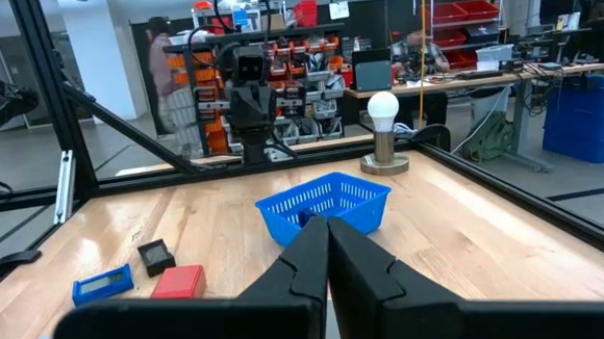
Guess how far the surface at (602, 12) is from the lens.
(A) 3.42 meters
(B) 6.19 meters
(A) 3.42 meters
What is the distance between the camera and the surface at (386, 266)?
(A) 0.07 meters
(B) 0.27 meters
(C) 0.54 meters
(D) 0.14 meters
(A) 0.07 meters
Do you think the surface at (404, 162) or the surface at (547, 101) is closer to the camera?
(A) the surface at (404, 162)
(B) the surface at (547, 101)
(A) the surface at (404, 162)
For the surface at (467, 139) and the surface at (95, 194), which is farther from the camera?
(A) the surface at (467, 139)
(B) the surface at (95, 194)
(A) the surface at (467, 139)
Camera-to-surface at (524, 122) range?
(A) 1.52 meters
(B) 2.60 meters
(B) 2.60 meters
